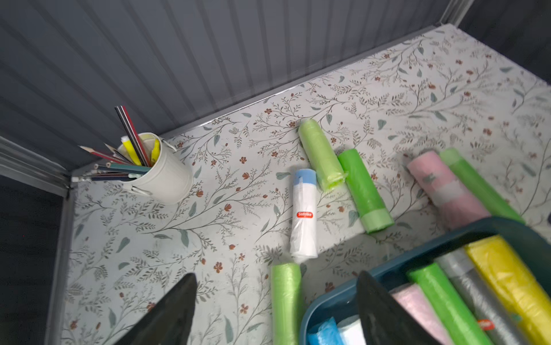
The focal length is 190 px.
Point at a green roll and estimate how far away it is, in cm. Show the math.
Pixel: (376, 218)
Edges: (342, 153), (381, 229)
Apparent size = √((381 - 342)² + (229 - 153)²) = 85 px
Real size ≈ 14.4 cm
Distance = focal length × real size / apparent size = 190 × 14.4 / 85 = 32.2 cm
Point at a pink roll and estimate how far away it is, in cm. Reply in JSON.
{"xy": [460, 206], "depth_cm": 31.1}
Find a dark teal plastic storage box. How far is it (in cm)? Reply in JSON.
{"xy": [393, 277], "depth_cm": 31.0}
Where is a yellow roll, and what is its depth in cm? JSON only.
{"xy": [500, 265], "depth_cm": 26.7}
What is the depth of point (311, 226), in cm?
32.9
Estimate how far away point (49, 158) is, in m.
0.464
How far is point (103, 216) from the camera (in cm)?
42.0
